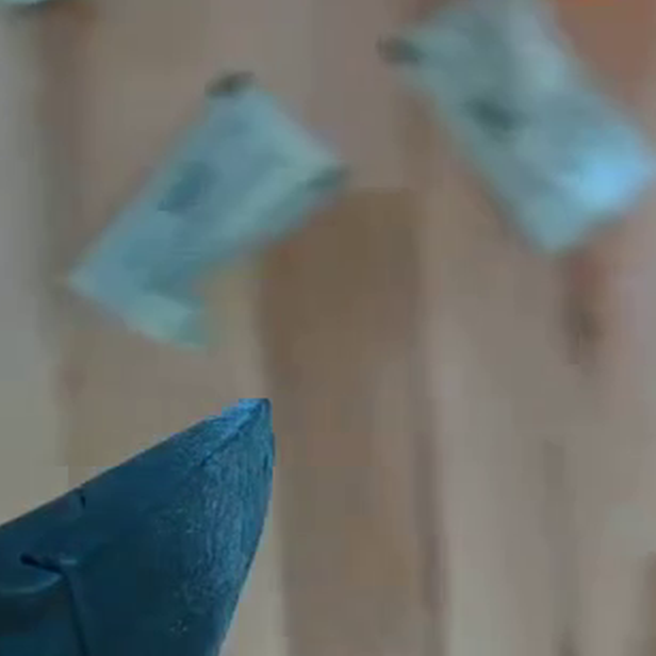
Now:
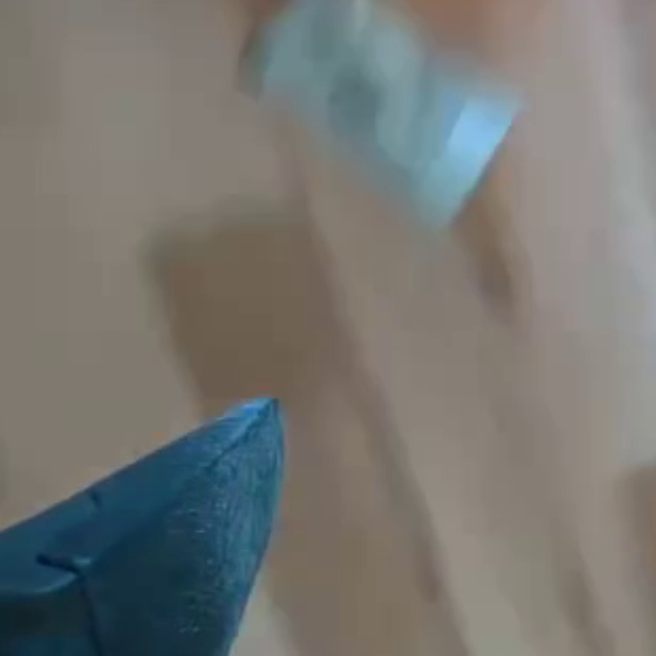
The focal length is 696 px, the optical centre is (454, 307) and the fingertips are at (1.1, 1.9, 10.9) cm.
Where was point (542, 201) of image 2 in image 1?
[655, 263]
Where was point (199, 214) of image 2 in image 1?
[314, 182]
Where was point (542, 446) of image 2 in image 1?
[577, 503]
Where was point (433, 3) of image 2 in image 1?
[600, 42]
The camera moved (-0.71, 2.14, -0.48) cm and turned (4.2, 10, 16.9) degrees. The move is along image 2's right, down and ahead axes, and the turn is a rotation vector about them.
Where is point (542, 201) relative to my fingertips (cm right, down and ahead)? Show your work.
Match in image 1: (655, 263)
Lens distortion: small
Without the rotation = (655, 263) rotated by (-4.2, -10, -16.9) degrees = (516, 277)
Shift in y = 277 - 201 = 76 px
Pixels from centre = 277 - 307 = -30 px
Depth = (focal length * move down - pixels from centre * move ahead) / shift = (696 * 2.14 - (-30) * (-0.48)) / 76 = (1489.44 - 14.4) / 76 = 1475.04 / 76 = 19.4 cm
Right of the camera = (x - centre x) * depth / focal length = (542 - 454) * 19.4 / 696 = 2.5 cm
Down from the camera = (y - centre y) * depth / focal length = (201 - 307) * 19.4 / 696 = -3.0 cm
Offset = (right, down, depth) - fingertips = (2.5, -3.0, 19.4) - (1.1, 1.9, 10.9) = (1.4, -4.9, 8.5) cm
Would closing now pinch that exact spot? no
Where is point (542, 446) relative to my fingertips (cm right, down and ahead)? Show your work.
Match in image 1: (577, 503)
Lens distortion: small
Without the rotation = (577, 503) rotated by (-4.2, -10, -16.9) degrees = (516, 527)
Shift in y = 527 - 446 = 81 px
Pixels from centre = 527 - 307 = 220 px
Depth = (focal length * move down - pixels from centre * move ahead) / shift = (696 * 2.14 - 220 * (-0.48)) / 81 = (1489.44 - (-105.6)) / 81 = 1595.04 / 81 = 19.7 cm
Right of the camera = (x - centre x) * depth / focal length = (542 - 454) * 19.7 / 696 = 2.5 cm
Down from the camera = (y - centre y) * depth / focal length = (446 - 307) * 19.7 / 696 = 3.9 cm
Offset = (right, down, depth) - fingertips = (2.5, 3.9, 19.7) - (1.1, 1.9, 10.9) = (1.4, 2.0, 8.8) cm
Would closing now pinch that exact spot? no
